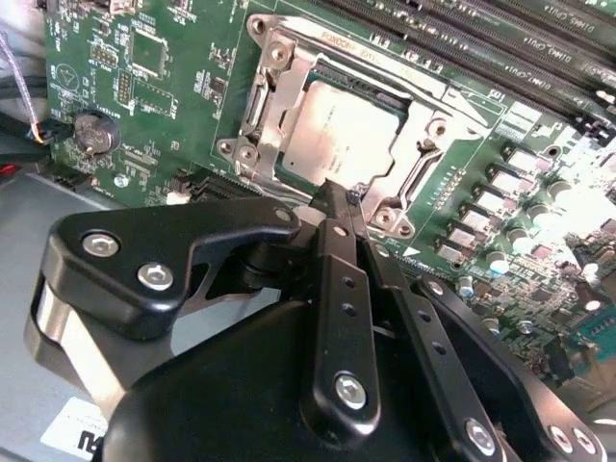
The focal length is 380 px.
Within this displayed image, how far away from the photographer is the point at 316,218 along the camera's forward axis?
5.26 inches

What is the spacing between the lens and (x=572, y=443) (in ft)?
0.258

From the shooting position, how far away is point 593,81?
130 mm

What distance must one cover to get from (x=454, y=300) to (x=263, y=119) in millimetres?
105

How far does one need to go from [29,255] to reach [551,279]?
0.808ft

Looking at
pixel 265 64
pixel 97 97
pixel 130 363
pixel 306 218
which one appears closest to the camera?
pixel 130 363

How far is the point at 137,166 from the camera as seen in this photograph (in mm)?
202

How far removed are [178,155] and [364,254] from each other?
11.7cm

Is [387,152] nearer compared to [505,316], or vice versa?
[387,152]

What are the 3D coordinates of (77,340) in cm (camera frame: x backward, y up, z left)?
(-7.0, -2.1, 4.2)

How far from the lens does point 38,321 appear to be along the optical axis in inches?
3.04

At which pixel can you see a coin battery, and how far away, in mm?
(94, 134), 189 mm

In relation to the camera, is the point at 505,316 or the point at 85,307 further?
the point at 505,316

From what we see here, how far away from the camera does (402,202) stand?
0.558 ft

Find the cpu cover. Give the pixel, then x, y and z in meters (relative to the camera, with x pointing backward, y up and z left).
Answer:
[280, 68], at (-0.152, 0.064, 0.010)

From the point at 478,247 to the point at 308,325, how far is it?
0.128m

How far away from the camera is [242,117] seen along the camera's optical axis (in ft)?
0.565

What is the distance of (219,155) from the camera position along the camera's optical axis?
0.186 metres

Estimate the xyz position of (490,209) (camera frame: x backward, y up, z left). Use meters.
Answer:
(-0.161, 0.008, -0.078)
